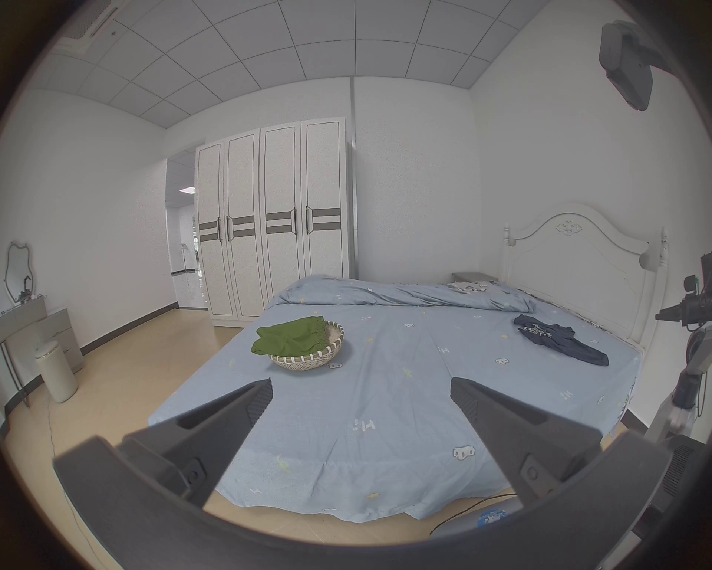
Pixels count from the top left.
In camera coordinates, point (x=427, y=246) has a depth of 2.1 metres.
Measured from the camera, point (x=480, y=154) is 1.8 metres away.
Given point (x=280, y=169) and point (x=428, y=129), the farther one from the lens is point (x=428, y=129).
